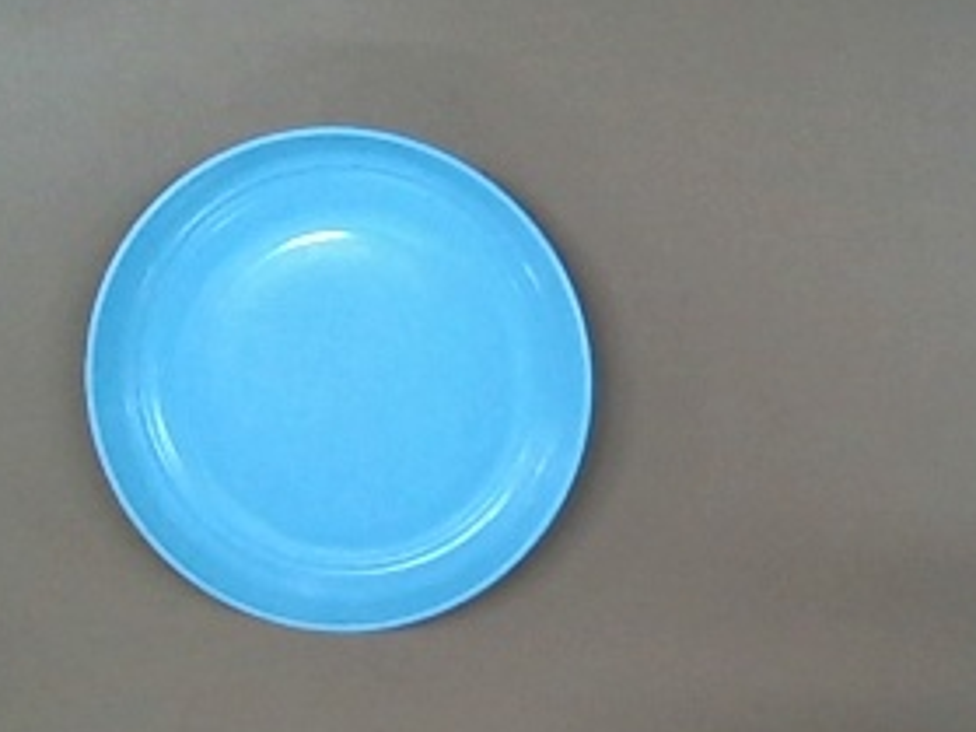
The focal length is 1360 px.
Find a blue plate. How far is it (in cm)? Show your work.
Pixel: (337, 373)
Endpoints: (89, 380), (589, 380)
Apparent span = 589 - 89 = 500 px
Real span ~ 19.9 cm
Depth = focal length * real span / apparent span = 1360 * 19.9 / 500 = 54.1 cm
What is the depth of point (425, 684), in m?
0.572
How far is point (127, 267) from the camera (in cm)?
53.2
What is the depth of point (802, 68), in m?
0.531
